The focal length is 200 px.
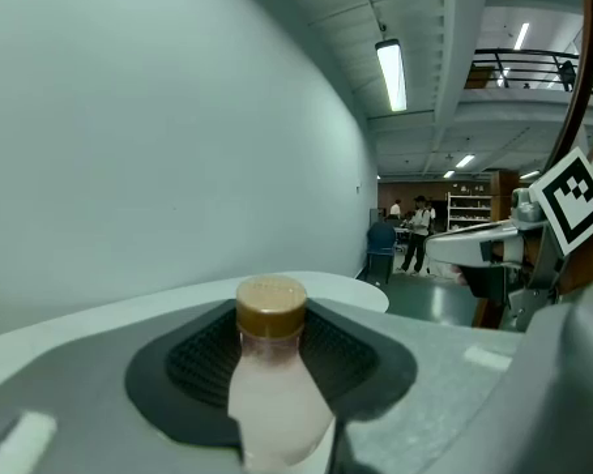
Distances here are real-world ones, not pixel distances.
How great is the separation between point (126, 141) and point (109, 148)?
4.6cm

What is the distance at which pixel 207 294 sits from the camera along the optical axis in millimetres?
562

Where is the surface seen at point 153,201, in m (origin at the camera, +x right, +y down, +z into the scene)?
(-0.378, -0.083, 0.434)

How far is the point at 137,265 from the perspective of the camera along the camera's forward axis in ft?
1.394

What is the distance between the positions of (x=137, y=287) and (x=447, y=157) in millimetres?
4954

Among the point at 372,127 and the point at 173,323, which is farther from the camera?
the point at 372,127

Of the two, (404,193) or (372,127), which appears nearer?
(372,127)

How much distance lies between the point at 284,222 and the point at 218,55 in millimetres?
794

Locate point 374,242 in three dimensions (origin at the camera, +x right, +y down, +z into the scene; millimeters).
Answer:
(1094, 91, 2776)

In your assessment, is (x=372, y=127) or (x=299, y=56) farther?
(x=372, y=127)

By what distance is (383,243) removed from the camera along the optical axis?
2718mm

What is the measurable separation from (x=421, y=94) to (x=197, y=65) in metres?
2.727

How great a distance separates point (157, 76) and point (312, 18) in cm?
147.4

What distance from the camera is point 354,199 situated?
2.085 metres

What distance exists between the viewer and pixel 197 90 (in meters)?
0.465

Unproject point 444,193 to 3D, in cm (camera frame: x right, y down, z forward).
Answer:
(324.9, -80.4, 381.7)

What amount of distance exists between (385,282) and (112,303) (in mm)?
2786

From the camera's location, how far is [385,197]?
411.1cm

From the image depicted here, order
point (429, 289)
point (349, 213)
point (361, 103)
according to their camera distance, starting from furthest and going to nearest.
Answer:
1. point (429, 289)
2. point (361, 103)
3. point (349, 213)

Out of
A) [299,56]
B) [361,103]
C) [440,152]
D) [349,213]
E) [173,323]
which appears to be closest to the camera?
[173,323]

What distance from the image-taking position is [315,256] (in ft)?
4.464

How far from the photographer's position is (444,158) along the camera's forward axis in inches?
137.02

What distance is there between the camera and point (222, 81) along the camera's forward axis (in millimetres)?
534
